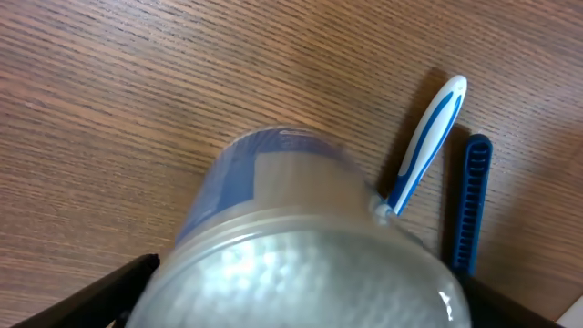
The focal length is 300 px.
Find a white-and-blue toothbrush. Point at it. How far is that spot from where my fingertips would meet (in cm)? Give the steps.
Where the fingertips would meet: at (289, 269), depth: about 9.5 cm
White-and-blue toothbrush: at (427, 137), depth: about 13.1 cm
Forward = object depth - fingertip depth = 13.1 - 9.5 = 3.6 cm
Right of the fingertips: about 6.1 cm
Down from the fingertips: about -4.6 cm
Straight-line distance = sqrt(forward^2 + right^2 + down^2) = sqrt(3.6^2 + 6.1^2 + (-4.6)^2) = 8.4 cm
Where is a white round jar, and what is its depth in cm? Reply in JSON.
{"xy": [301, 238], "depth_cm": 6.0}
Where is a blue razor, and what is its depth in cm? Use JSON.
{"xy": [471, 200], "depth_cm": 14.6}
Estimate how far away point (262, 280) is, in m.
0.060
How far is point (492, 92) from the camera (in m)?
0.136
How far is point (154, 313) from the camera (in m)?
0.064
